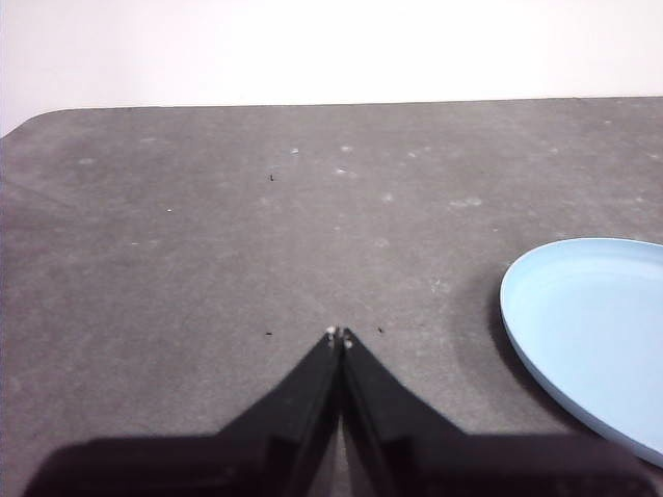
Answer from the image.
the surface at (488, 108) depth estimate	750 millimeters.
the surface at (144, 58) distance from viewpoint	704 millimeters.
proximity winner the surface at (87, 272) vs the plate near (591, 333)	The plate near (591, 333).
